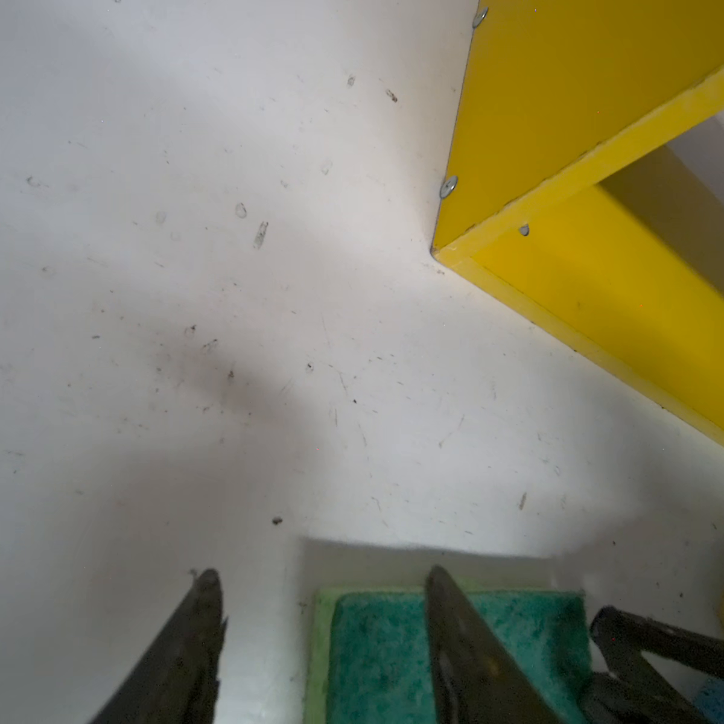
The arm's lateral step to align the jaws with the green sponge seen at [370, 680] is 0.6 inches right.
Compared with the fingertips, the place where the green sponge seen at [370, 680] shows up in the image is lower.
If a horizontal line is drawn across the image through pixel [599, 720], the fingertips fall above it.
